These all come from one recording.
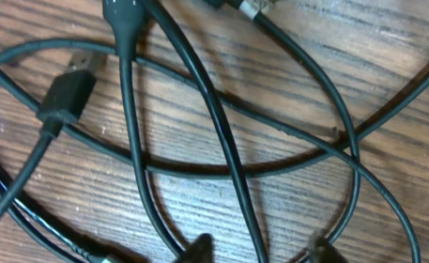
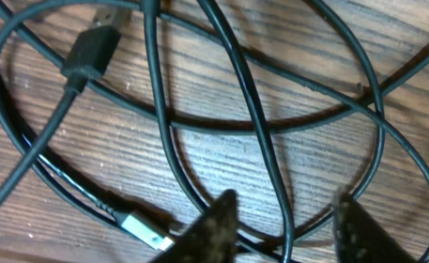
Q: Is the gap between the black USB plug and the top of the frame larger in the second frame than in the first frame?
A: No.
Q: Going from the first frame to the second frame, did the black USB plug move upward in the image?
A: Yes.
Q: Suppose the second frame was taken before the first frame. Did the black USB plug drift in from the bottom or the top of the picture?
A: The top.
